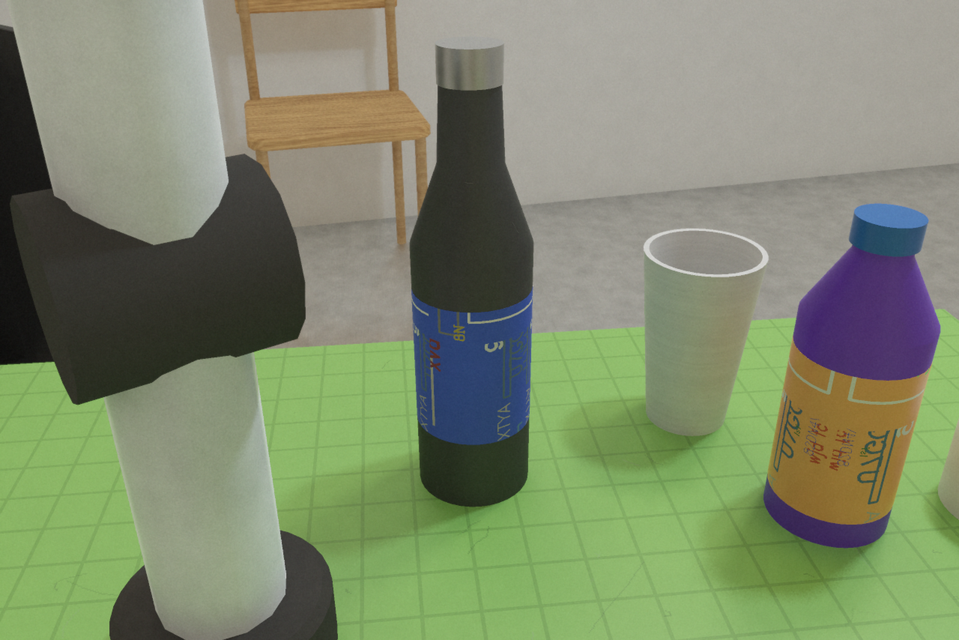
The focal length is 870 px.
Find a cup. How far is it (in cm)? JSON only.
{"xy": [697, 324], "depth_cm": 47.2}
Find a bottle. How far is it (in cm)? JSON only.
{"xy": [854, 384], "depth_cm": 38.9}
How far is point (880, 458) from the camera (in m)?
0.41
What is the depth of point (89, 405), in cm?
54.6
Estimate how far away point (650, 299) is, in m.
0.49
